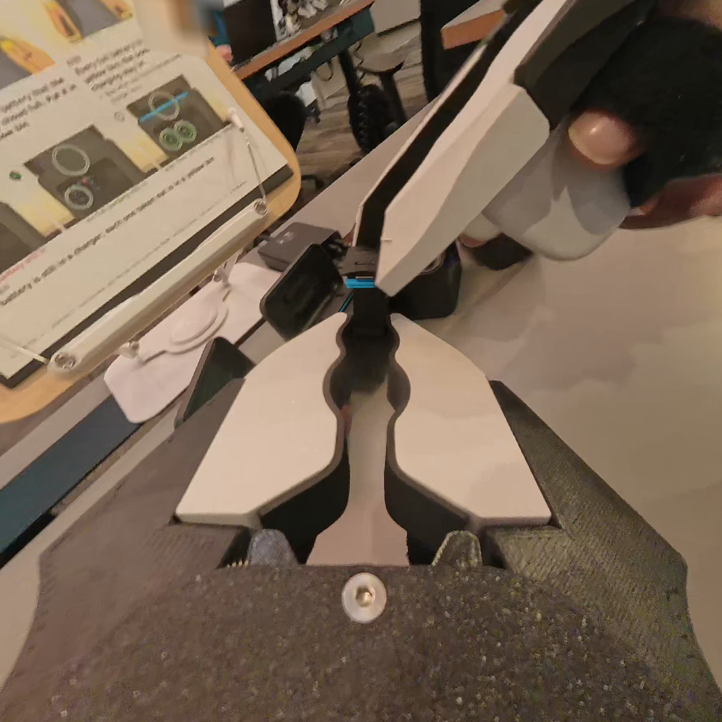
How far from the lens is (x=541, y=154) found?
0.091 metres

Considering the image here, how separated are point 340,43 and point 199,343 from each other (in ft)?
6.448

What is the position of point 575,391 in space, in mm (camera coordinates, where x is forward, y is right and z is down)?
(218, 129, 18)

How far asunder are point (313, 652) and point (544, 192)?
0.109m

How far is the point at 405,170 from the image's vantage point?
5.62 inches

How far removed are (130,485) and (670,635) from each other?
0.087 metres

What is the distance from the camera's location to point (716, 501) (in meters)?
0.161

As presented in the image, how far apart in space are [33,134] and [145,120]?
77mm

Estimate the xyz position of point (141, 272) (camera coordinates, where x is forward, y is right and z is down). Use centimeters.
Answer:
(29.5, -17.4, -7.2)

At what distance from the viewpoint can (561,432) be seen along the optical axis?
0.677 feet

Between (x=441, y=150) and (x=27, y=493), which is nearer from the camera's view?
(x=441, y=150)

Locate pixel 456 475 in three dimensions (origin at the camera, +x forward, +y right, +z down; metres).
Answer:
(0.071, 0.018, 0.022)

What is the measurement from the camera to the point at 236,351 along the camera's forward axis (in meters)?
0.256

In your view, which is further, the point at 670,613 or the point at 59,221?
the point at 59,221

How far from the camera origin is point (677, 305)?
0.741 feet

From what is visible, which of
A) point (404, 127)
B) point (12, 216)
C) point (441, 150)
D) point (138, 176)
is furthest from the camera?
point (404, 127)

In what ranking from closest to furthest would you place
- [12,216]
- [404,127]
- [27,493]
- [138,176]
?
[12,216]
[138,176]
[27,493]
[404,127]

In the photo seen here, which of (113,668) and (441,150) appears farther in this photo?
(441,150)

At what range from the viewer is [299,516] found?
0.069 meters

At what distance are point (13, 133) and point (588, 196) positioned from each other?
1.213ft

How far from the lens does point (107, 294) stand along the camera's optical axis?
28.5cm

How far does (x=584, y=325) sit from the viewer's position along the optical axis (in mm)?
243

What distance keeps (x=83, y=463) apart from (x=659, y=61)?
46.4 cm
